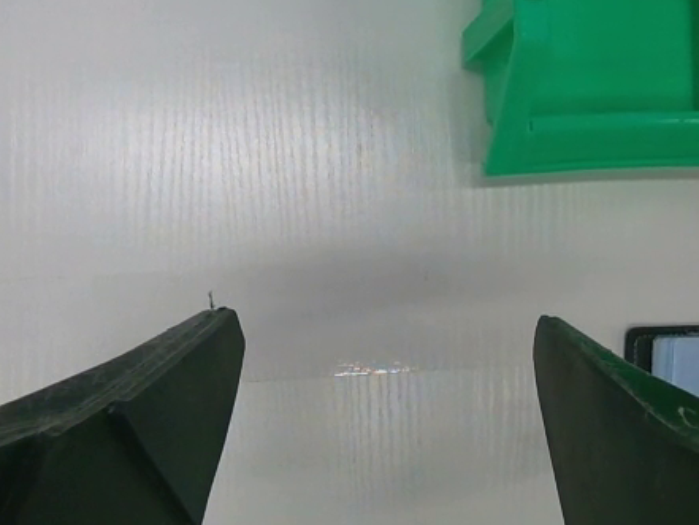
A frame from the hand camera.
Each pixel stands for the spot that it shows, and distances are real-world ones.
<question>Pixel (634, 278) from pixel (653, 325), distance?</question>
<answer>Approx. 25 mm.</answer>
<question>From this vantage point, how far off is pixel (164, 402)?</question>
<answer>Approx. 108 mm.</answer>
<question>How far do you reckon pixel (634, 211) is from pixel (301, 281)?</question>
<answer>Approx. 155 mm.</answer>
<question>How do pixel (202, 349) and pixel (282, 205) compare, which is closer to the camera?</question>
<answer>Pixel (202, 349).</answer>
<question>How far into the scene is pixel (301, 281), counting from the camera?</question>
<answer>Approx. 274 mm.</answer>
<question>please estimate depth for pixel (634, 278)</question>
<answer>Approx. 280 mm.</answer>
<question>I want to know how far pixel (653, 325) is from the camera.</question>
<answer>Approx. 282 mm.</answer>
<question>how far is it pixel (164, 402) to pixel (282, 205)</question>
<answer>Approx. 169 mm.</answer>
